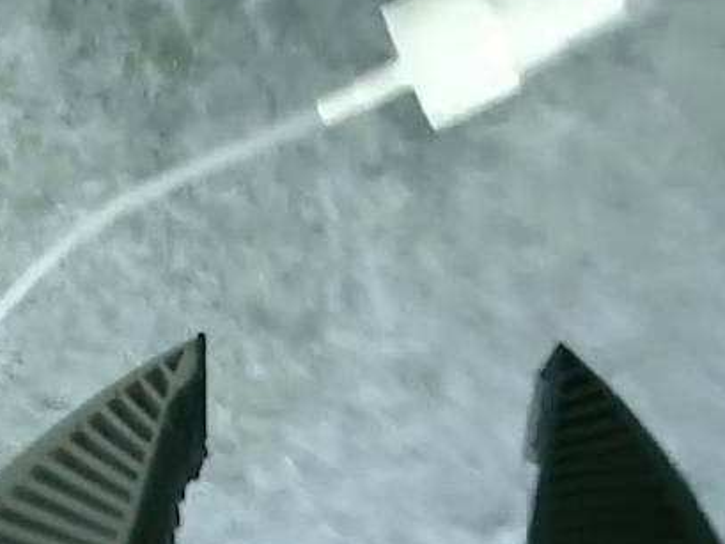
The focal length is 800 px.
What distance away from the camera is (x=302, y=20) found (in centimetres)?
15.4

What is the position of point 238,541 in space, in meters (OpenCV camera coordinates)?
(-0.033, 0.072, 0.217)

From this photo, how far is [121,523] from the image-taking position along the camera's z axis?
8.6 cm

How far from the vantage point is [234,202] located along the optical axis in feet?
0.565

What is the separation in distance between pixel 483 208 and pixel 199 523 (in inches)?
4.53

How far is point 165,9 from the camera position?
0.155 metres

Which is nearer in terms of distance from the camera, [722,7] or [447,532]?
[722,7]

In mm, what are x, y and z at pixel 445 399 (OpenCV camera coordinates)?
(19, 30, 191)

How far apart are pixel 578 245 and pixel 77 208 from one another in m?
0.110

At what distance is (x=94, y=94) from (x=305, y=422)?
3.61 inches

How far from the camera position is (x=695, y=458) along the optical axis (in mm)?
194

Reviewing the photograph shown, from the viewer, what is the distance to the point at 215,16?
0.155 m

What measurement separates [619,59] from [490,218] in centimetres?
4.0

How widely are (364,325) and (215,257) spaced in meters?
0.037

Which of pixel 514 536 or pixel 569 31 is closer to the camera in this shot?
pixel 569 31

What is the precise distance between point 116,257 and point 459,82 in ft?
0.289

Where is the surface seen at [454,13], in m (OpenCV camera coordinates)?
(0.016, -0.045, 0.140)

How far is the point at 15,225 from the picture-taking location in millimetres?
179

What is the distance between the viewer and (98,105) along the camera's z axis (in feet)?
0.539

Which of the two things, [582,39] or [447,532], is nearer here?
[582,39]

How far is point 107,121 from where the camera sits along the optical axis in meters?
0.166
